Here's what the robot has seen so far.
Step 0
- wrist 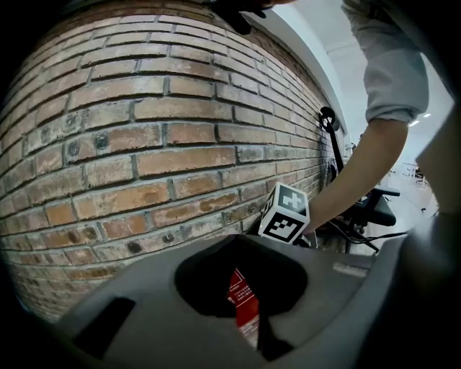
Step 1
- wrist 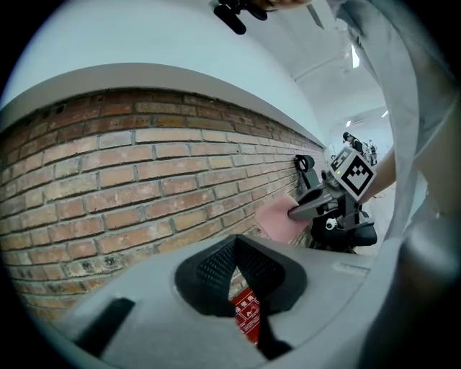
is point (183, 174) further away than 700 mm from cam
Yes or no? no
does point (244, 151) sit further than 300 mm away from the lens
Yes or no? yes
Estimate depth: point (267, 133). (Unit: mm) approximately 692 mm
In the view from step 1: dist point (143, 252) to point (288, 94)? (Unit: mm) approximately 1491 mm
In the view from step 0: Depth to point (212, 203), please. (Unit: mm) approximately 278 mm
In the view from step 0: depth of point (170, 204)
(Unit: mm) approximately 221 mm
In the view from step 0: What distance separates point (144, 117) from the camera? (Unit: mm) approximately 163 mm
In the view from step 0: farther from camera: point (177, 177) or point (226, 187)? point (226, 187)
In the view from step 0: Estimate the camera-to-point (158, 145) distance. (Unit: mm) approximately 191 mm
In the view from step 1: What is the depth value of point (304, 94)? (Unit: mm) approximately 1846 mm
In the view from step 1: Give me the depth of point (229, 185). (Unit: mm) approximately 446 mm
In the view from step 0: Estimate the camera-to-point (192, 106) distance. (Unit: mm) approximately 210 mm
